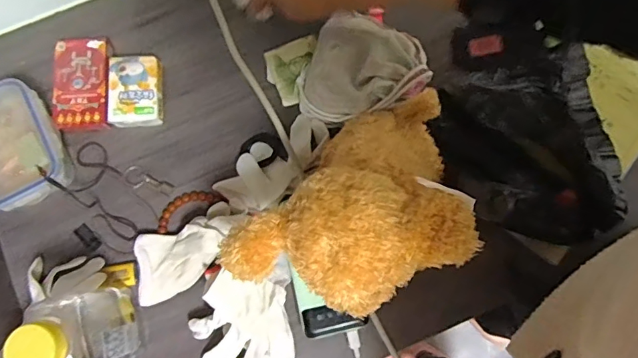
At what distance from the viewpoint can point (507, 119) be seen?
1.637ft

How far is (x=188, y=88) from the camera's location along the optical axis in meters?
0.560

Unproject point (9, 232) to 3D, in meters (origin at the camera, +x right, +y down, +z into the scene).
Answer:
(-0.341, 0.059, 0.532)

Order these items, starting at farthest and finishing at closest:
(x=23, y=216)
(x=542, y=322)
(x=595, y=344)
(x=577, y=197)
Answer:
(x=23, y=216) → (x=577, y=197) → (x=542, y=322) → (x=595, y=344)

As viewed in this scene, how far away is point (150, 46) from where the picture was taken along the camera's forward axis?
569mm

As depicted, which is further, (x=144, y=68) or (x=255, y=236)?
(x=144, y=68)

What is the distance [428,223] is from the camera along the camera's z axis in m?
0.333

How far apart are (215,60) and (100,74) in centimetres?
12.8

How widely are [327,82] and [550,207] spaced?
0.852 feet

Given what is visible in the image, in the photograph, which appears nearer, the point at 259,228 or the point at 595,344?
the point at 595,344

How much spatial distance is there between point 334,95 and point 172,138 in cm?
19.3

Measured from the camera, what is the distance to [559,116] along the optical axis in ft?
1.608

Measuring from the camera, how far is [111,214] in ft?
1.748

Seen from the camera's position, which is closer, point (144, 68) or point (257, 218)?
point (257, 218)

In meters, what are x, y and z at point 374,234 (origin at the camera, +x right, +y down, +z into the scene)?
(0.037, 0.038, 0.328)

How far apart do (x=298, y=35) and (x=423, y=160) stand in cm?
23.0

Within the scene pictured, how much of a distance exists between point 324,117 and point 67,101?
0.289 m

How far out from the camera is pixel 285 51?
0.548 m

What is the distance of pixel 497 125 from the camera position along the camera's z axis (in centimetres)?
50.0

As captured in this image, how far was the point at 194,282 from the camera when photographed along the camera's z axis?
506mm

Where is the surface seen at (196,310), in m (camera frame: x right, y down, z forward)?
(-0.130, 0.139, 0.511)

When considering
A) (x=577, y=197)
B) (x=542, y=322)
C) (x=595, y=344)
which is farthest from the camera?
(x=577, y=197)

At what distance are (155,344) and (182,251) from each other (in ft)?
0.341
